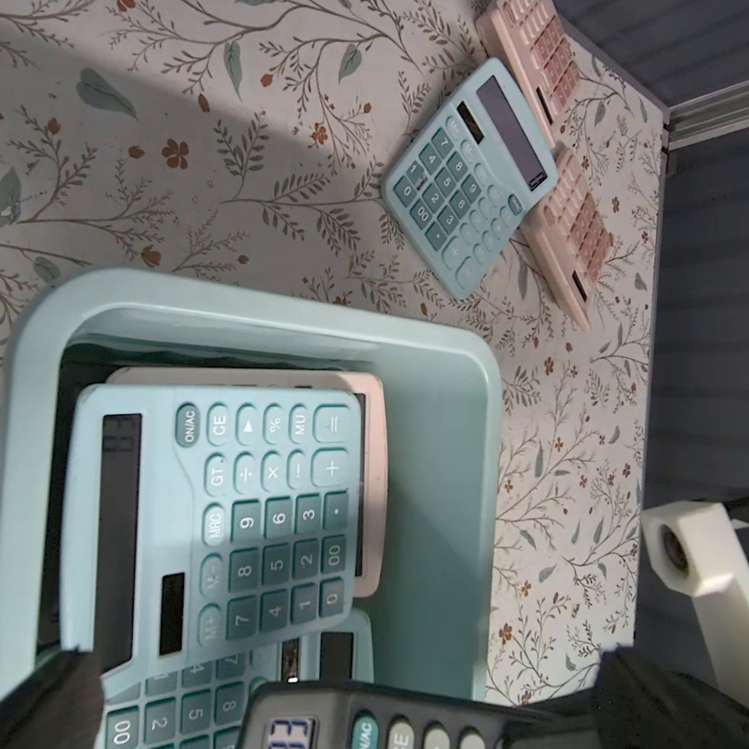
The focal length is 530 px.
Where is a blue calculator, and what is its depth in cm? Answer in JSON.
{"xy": [473, 172], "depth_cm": 43.0}
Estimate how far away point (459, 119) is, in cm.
41.5
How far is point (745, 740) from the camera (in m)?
0.071
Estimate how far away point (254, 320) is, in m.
0.189
